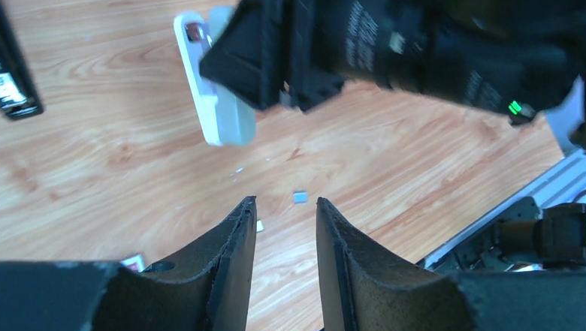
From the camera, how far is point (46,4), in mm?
Its depth is about 340 millimeters.
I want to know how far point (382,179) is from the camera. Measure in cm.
About 45.3 centimeters from the camera.
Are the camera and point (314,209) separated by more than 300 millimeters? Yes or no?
yes
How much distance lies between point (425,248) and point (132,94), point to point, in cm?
42.7 centimeters
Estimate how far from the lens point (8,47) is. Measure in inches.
Approximately 11.8 inches.
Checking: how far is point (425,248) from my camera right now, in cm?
Approximately 45.9 centimeters.
